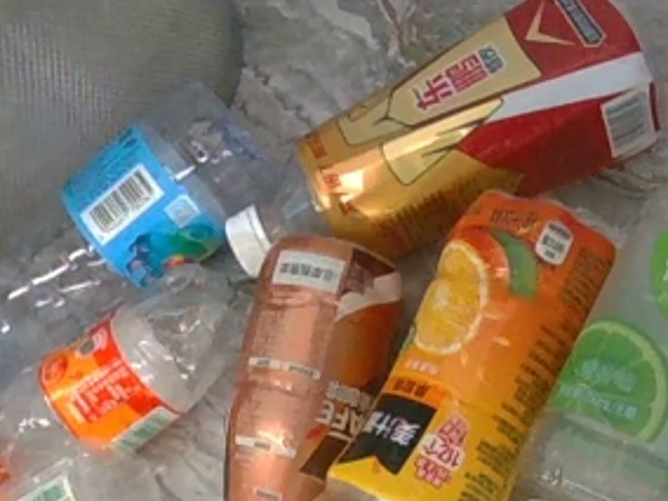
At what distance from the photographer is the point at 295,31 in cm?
51.7

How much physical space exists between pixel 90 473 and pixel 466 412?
154 mm

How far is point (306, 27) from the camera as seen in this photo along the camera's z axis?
51.5 cm

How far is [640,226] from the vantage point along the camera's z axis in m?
0.330

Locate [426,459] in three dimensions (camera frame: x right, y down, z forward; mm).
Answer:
(31, 70, 308)

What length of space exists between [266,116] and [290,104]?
14 mm

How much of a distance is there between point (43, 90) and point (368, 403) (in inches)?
7.86

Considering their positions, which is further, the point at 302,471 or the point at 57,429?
the point at 57,429

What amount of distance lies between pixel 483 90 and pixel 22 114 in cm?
20.1

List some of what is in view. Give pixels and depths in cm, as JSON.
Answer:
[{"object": "orange-label bottle", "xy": [445, 412], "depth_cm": 31.5}]

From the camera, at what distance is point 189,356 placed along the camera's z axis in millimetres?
379

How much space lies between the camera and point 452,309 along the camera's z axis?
0.332 m

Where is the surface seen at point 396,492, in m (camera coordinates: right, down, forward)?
(0.020, 0.081, 0.304)

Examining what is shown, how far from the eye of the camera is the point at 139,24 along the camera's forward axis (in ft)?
1.437

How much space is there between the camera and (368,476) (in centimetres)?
31.0

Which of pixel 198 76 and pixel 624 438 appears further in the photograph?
pixel 198 76

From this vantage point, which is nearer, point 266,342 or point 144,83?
point 266,342

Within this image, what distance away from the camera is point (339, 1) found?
1.690 ft
